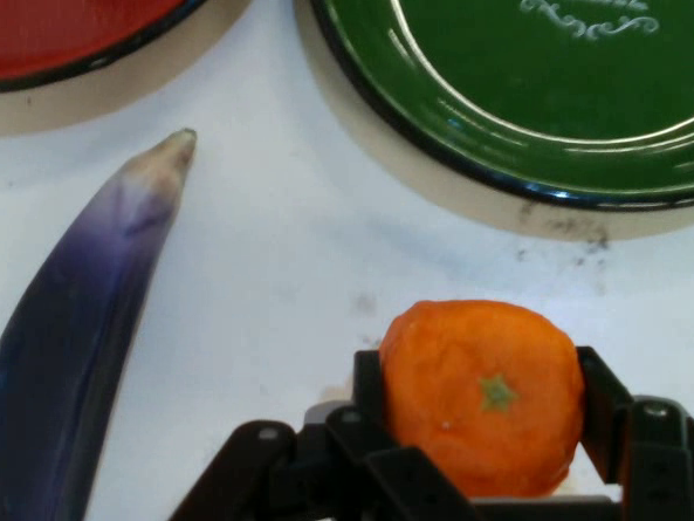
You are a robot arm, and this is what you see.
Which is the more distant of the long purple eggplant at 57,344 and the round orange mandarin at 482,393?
the long purple eggplant

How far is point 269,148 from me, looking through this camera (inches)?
11.2 inches

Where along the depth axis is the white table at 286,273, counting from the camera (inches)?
10.8 inches

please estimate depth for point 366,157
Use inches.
11.1 inches

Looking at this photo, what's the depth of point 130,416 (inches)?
10.5 inches

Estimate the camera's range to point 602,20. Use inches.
11.2 inches

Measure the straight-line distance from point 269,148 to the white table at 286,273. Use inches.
2.0 inches

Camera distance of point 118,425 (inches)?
10.5 inches

